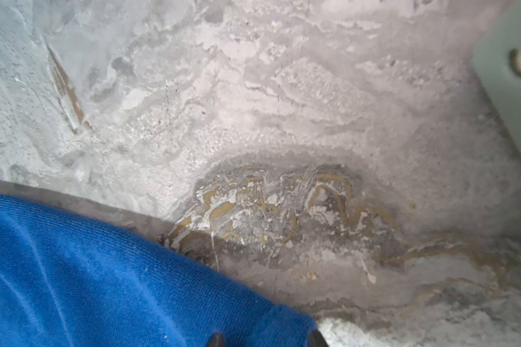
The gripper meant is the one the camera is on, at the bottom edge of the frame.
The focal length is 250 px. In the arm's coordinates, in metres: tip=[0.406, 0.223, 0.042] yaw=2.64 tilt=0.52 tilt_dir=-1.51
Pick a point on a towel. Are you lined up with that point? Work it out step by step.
Towel: pixel (79, 316)
Spot straight below the gripper: (267, 338)
Error right in the picture ≈ -0.114 m
Error up in the picture ≈ -0.013 m (measured parallel to the ground, though from here the point appears above the landing spot)
Picture right, in the arm's axes = (cos(yaw), sin(yaw)) = (cos(2.64), sin(2.64)) = (-0.877, 0.481)
Picture up, in the arm's axes = (-sin(yaw), cos(yaw)) = (-0.481, -0.877)
Move = error right × picture right + error up × picture up = -0.114 × (-0.877, 0.481) + (-0.013) × (-0.481, -0.877) = (0.106, -0.043) m
Goal = tip + move = (0.406, 0.223) + (0.106, -0.043) = (0.512, 0.180) m
Length of the move = √(0.106² + (-0.043)²) = 0.114 m
Lined up (within 0.02 m)? 0.114 ≥ 0.02, so no
